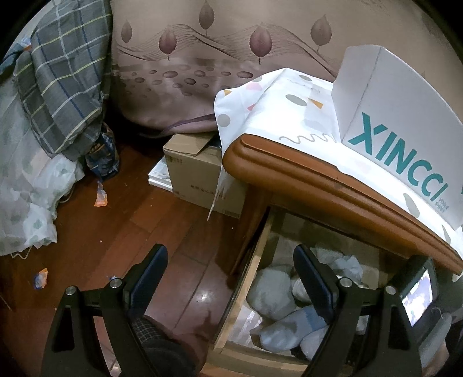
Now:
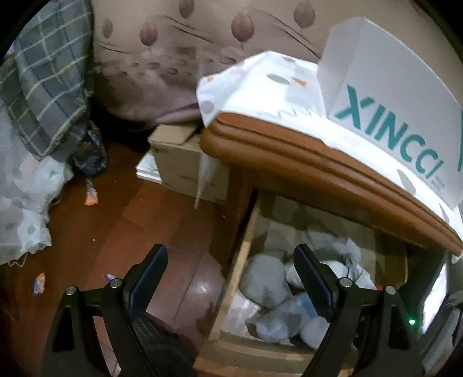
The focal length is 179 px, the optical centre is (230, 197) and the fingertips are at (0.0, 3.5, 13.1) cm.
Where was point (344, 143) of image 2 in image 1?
[356, 169]
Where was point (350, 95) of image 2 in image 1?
[364, 122]
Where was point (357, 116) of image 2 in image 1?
[369, 142]
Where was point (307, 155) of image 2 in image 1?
[322, 180]
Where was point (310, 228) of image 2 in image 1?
[318, 245]
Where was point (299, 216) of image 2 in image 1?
[306, 232]
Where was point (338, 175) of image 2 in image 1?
[348, 199]
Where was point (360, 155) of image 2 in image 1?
[370, 181]
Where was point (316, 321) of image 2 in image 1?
[317, 333]
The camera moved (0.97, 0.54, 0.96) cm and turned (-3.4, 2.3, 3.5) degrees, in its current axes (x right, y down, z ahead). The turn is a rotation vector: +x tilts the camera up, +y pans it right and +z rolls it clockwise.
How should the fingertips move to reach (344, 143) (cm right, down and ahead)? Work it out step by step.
In image 1: (356, 169)
Lens distortion: too large to triangulate
Depth by eye ≈ 12.2 cm
Right of the camera ≈ 9.4 cm
Down from the camera ≈ -4.4 cm
From the fingertips = (right, down, depth) - fingertips = (9.4, -4.4, 12.2) - (0.0, 3.5, 13.1) = (9.4, -7.9, -0.9) cm
If I closed now, would that point be between the fingertips? no
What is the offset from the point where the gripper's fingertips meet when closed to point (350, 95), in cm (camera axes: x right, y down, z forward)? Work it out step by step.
In image 1: (364, 122)
Lens distortion: too large to triangulate
Depth by eye ≈ 11.6 cm
Right of the camera ≈ 10.9 cm
Down from the camera ≈ -9.3 cm
From the fingertips = (right, down, depth) - fingertips = (10.9, -9.3, 11.6) - (0.0, 3.5, 13.1) = (10.9, -12.8, -1.5) cm
If I closed now, would that point be between the fingertips? no
